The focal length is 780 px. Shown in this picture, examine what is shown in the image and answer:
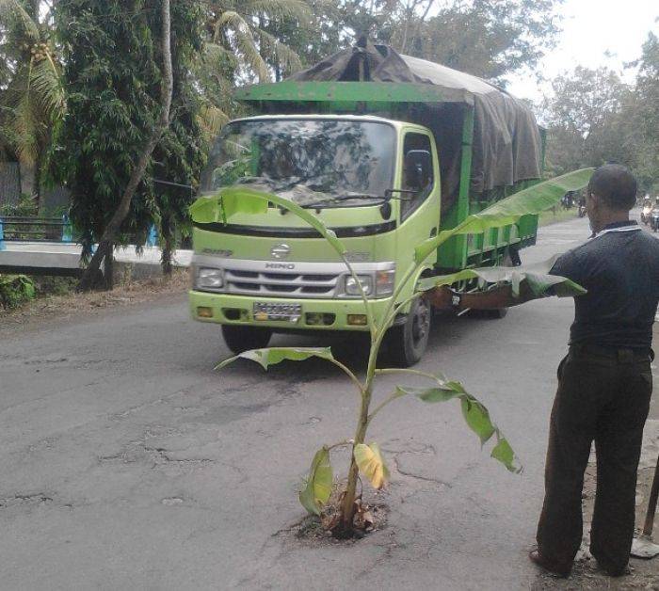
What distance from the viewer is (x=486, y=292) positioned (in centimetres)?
360

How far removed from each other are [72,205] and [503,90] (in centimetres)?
697

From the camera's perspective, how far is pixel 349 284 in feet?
21.7

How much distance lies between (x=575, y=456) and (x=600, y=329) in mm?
576

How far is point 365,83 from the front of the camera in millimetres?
7879

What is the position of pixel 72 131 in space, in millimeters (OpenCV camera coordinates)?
(-3907, -2493, 11805)

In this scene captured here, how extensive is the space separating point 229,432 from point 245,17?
1954cm

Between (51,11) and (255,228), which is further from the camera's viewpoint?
(51,11)

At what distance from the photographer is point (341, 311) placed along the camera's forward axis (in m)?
6.59

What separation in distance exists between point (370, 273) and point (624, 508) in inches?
135

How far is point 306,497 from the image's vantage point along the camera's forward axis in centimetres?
390

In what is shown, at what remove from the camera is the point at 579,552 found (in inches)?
149

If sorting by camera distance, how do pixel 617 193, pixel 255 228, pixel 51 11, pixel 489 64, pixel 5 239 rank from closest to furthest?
pixel 617 193 → pixel 255 228 → pixel 51 11 → pixel 5 239 → pixel 489 64

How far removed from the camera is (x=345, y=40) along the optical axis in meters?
27.1

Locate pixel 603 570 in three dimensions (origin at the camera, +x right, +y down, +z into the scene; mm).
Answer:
(1268, 1272, 3594)

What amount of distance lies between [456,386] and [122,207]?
31.7 feet

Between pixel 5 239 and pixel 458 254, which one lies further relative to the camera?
pixel 5 239

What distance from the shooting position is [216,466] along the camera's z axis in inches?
194

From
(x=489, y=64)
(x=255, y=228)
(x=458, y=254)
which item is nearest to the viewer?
(x=255, y=228)

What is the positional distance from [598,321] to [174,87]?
10.9 metres

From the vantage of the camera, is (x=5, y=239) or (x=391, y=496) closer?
(x=391, y=496)

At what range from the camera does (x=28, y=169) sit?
80.7 feet

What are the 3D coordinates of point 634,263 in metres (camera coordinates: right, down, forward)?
(1.30, -0.14, 3.33)
